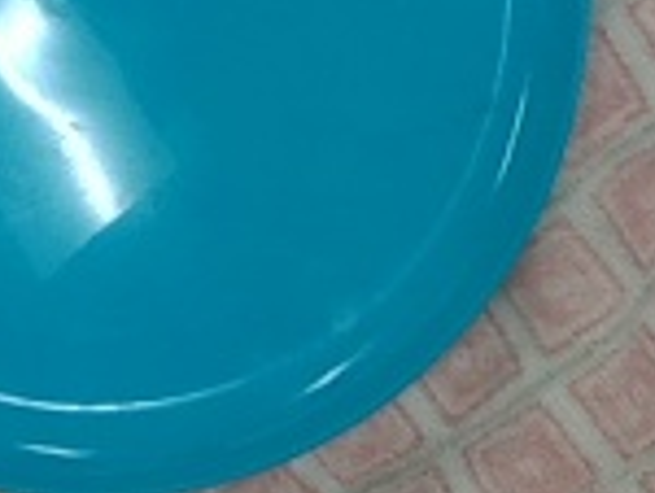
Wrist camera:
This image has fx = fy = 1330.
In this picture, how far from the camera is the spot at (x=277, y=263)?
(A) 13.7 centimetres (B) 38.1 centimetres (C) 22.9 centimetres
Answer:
C
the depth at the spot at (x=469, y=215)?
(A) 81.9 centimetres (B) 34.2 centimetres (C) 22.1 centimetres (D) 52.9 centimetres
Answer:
C
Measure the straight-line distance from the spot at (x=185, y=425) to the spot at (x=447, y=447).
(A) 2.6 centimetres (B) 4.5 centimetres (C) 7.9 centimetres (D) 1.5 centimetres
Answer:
B
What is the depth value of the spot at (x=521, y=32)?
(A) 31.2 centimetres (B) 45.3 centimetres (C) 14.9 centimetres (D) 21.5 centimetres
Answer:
D
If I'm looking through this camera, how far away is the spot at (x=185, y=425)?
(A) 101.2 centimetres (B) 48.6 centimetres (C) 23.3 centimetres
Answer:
C
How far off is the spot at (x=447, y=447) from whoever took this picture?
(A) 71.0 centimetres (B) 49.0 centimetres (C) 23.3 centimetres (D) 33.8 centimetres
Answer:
C
